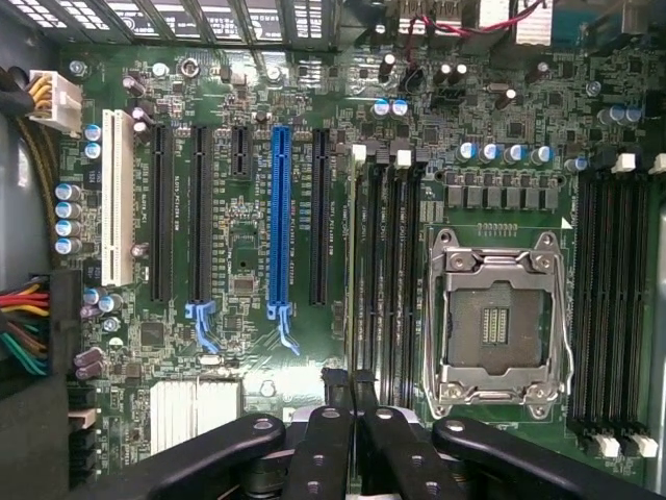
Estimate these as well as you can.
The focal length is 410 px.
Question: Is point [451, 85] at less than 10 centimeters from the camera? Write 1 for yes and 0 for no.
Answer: 0

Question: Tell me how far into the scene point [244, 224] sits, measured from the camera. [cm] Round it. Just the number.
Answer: 22

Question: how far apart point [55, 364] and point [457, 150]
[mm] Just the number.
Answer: 226

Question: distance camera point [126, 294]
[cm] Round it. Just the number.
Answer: 22

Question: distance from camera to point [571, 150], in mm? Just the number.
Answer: 220

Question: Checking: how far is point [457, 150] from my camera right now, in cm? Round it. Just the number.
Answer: 22

